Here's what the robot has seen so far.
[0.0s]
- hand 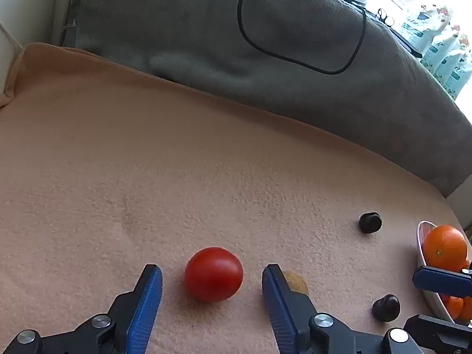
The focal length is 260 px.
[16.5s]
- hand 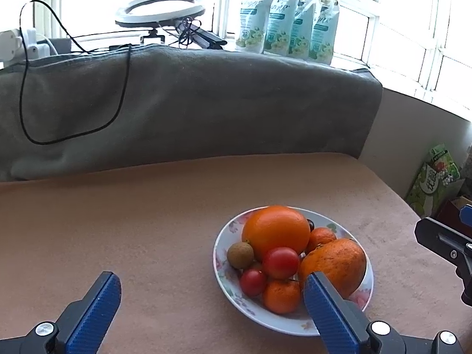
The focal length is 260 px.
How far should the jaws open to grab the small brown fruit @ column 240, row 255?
I'd put it at 2.6cm.

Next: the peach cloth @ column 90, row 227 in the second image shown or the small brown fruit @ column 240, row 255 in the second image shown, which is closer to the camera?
Going with the small brown fruit.

